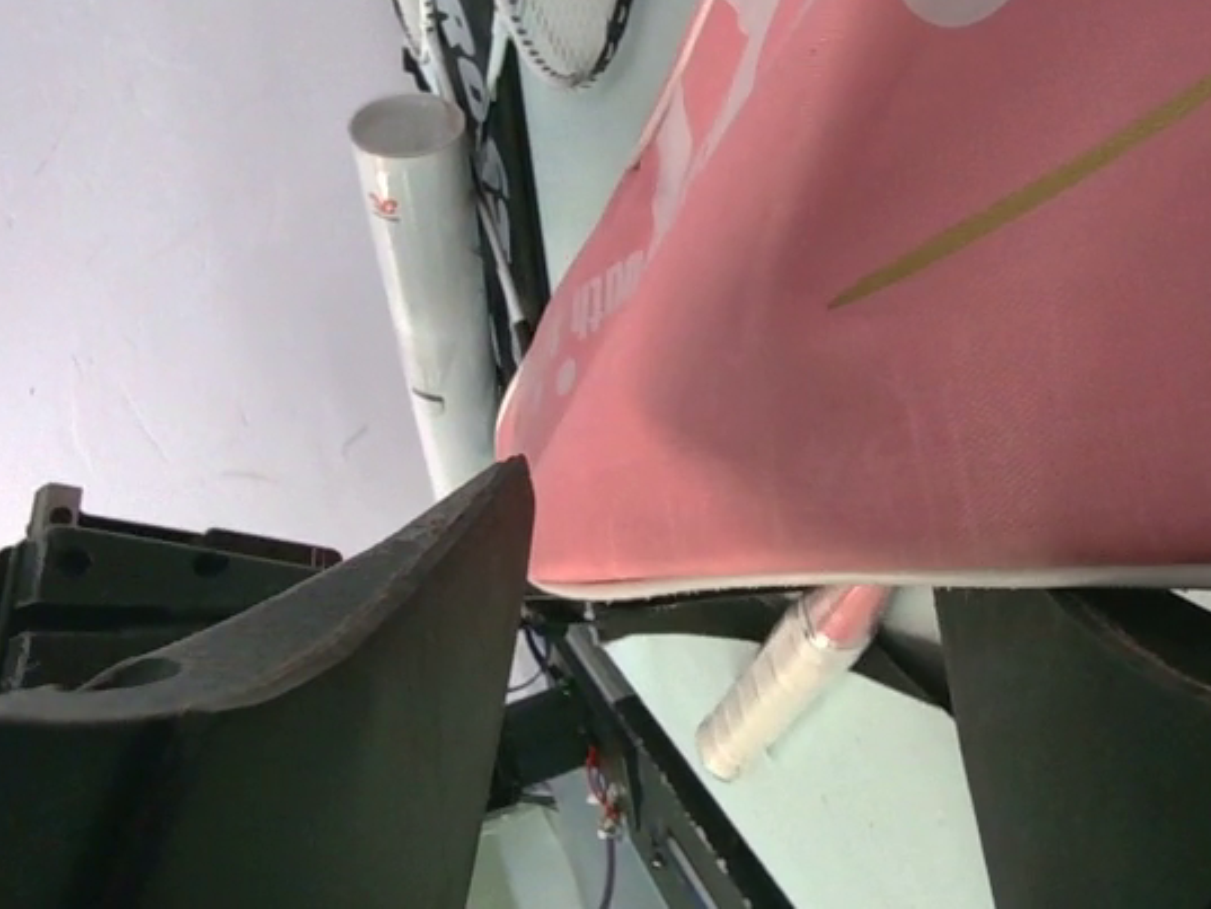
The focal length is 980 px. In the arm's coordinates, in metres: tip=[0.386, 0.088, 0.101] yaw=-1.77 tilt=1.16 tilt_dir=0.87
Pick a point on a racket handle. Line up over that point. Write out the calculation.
Racket handle: pixel (826, 628)
Going straight down, the gripper lands at: (755, 471)
Offset right in the picture ~ -0.097 m, after correcting for the viewing angle (in raw pixels, the point is right of the landing spot)
Offset up in the picture ~ -0.133 m
Picture right, in the arm's axes = (cos(yaw), sin(yaw)) = (cos(-1.77), sin(-1.77)) = (-0.198, -0.980)
Picture up, in the arm's axes = (-sin(yaw), cos(yaw)) = (0.980, -0.198)
Move = offset right * picture right + offset up * picture up = -0.097 * (-0.198, -0.980) + (-0.133) * (0.980, -0.198) = (-0.111, 0.121) m
Goal = tip + move = (0.386, 0.088) + (-0.111, 0.121) = (0.275, 0.209) m
Distance to move = sqrt((-0.111)**2 + 0.121**2) = 0.164 m
Lined up before the move (within 0.02 m)? 0.164 >= 0.02, so no
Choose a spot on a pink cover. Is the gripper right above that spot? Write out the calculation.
Pink cover: pixel (1133, 256)
Going straight down, the gripper lands at: (755, 471)
Offset right in the picture ~ 0.042 m
Offset up in the picture ~ 0.044 m
Picture right, in the arm's axes = (cos(yaw), sin(yaw)) = (cos(-1.77), sin(-1.77)) = (-0.198, -0.980)
Picture up, in the arm's axes = (-sin(yaw), cos(yaw)) = (0.980, -0.198)
Move = offset right * picture right + offset up * picture up = 0.042 * (-0.198, -0.980) + 0.044 * (0.980, -0.198) = (0.035, -0.050) m
Goal = tip + move = (0.386, 0.088) + (0.035, -0.050) = (0.421, 0.038) m
Distance to move = sqrt(0.035**2 + (-0.050)**2) = 0.061 m
Lined up (within 0.02 m)? 0.061 >= 0.02, so no
